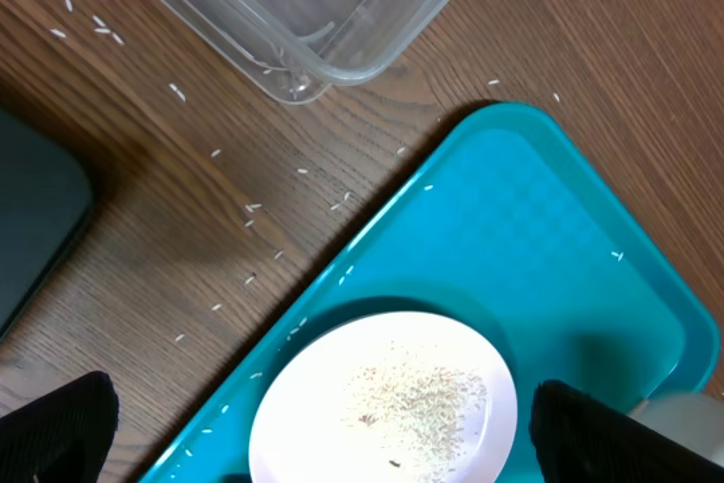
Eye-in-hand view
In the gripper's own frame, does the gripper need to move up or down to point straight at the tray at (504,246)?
down
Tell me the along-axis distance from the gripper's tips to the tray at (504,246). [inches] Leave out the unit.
7.7
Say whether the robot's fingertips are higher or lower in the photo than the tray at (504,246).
lower
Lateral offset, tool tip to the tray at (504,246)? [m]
right 0.122
